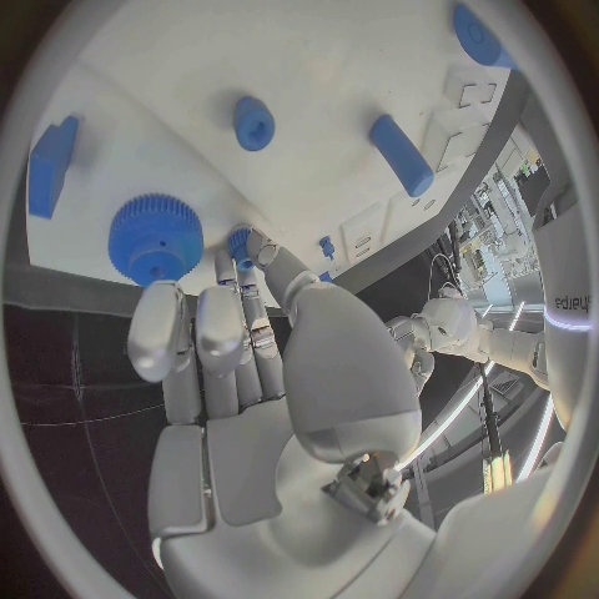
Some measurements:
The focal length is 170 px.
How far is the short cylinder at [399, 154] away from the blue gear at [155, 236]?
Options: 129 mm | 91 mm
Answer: 129 mm
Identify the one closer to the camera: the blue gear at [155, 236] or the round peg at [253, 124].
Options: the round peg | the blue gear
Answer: the round peg
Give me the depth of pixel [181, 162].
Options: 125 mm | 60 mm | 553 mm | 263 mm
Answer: 60 mm
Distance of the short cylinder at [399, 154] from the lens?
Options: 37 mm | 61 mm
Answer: 61 mm
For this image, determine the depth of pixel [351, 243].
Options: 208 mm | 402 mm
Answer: 208 mm
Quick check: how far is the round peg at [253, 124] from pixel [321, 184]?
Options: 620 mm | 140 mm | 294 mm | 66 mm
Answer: 66 mm
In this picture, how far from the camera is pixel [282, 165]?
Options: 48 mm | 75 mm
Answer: 75 mm
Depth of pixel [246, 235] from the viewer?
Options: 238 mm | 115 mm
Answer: 115 mm
